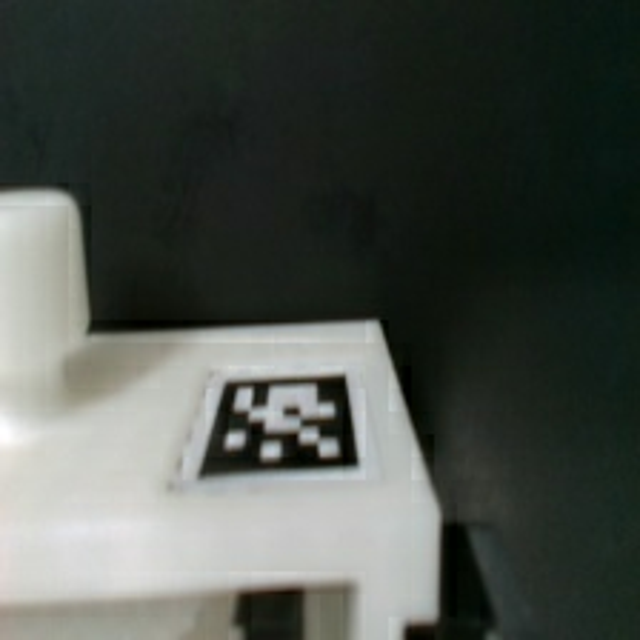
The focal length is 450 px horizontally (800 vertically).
Which one is more in the foreground, the spot at (612, 130) or the spot at (181, 547)? Tell me briefly. Closer: the spot at (181, 547)
Guess how far the spot at (487, 175) is from the lens. Tell me briefly. It's about 8.8 cm away.
Please report the distance between the lens and the spot at (515, 130). Tell me briefly. Roughly 8.6 cm from the viewpoint.
Distance from camera: which is greater, the spot at (247, 310) or the spot at (18, 307)? Tell me briefly. It would be the spot at (247, 310).
Camera distance of the spot at (361, 41)? Tell me briefly. The depth is 8.3 cm.
If you stretched a string from the spot at (515, 130) straight to the spot at (612, 130), how long would it be? Tell me briefly. I'd say 1.9 cm.
